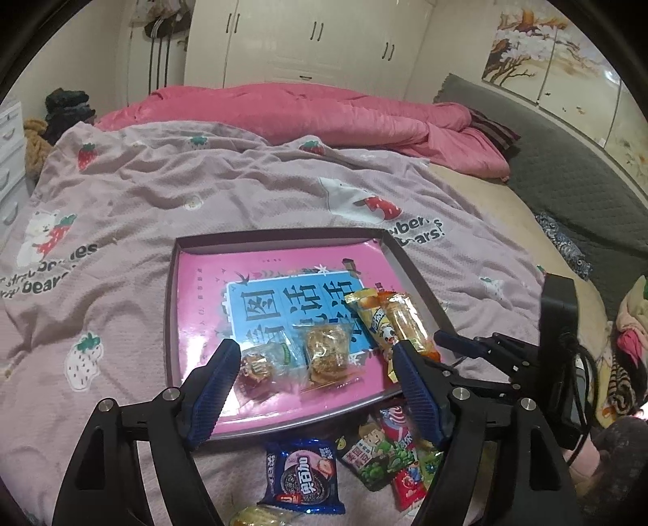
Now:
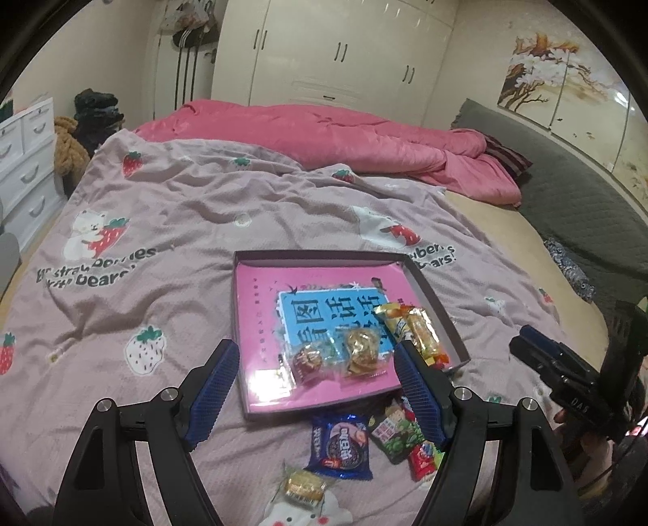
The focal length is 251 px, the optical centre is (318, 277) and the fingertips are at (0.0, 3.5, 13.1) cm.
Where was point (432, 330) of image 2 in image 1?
[418, 322]
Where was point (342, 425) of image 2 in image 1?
[300, 454]
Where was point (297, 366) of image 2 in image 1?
[241, 378]
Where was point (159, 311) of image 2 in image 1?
[97, 315]
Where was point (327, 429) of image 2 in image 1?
[281, 459]
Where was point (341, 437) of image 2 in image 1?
[300, 468]
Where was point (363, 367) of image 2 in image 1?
[327, 376]
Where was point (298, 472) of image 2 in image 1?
[248, 509]
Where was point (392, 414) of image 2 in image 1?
[368, 434]
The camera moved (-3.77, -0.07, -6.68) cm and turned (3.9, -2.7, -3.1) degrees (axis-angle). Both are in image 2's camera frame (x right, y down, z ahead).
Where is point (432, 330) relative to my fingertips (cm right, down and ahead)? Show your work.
Match in image 1: (418, 322)
Lens distortion: too large to triangulate
Estimated depth ≈ 31.9 cm
Right of the camera ≈ 15.8 cm
Down from the camera ≈ 7.5 cm
Offset = (right, down, depth) - fingertips = (15.8, 7.5, 31.9) - (0.0, 3.5, 13.1) = (15.8, 4.0, 18.8) cm
Between the fingers? no
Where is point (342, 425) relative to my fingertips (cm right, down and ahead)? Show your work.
Match in image 1: (300, 454)
Lens distortion: too large to triangulate
Estimated depth ≈ 21.5 cm
Right of the camera ≈ 2.3 cm
Down from the camera ≈ 14.7 cm
Offset = (right, down, depth) - fingertips = (2.3, 14.7, 21.5) - (0.0, 3.5, 13.1) = (2.3, 11.2, 8.4) cm
Between the fingers? no
